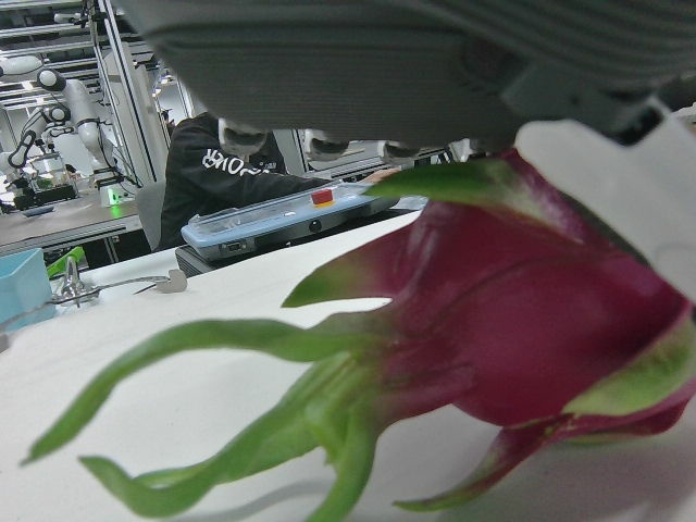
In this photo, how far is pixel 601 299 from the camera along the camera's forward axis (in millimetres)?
133

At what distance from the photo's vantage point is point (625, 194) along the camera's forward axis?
0.278 feet

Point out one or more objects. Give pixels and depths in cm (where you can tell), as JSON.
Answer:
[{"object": "palm", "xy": [381, 65], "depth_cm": 8.4}, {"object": "person", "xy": [219, 175]}, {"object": "fruit", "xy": [522, 315], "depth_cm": 13.7}]

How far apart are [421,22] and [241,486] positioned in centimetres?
17.5

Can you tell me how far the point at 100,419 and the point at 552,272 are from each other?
0.791 ft

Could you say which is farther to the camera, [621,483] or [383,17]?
[621,483]

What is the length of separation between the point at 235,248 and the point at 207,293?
18.9cm

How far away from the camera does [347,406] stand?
0.144 metres

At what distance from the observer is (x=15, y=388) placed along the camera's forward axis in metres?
0.327

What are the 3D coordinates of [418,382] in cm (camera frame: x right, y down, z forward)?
(1.9, 3.5, 14.3)

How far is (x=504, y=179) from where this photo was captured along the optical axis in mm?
123

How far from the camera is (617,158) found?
3.25 inches

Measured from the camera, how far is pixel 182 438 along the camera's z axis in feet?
0.762

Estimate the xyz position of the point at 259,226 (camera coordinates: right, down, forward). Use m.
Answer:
(-0.115, -0.041, 0.639)

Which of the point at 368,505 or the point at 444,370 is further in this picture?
the point at 368,505

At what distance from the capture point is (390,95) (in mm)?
90

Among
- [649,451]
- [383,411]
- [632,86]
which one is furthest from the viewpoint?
[649,451]
